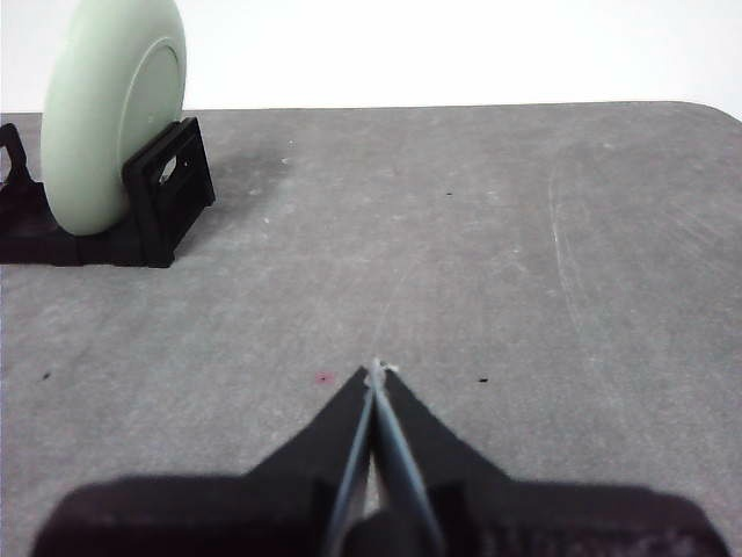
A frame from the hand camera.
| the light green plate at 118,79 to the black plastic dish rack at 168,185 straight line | 9.8cm |
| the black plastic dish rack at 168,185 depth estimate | 40.4cm |
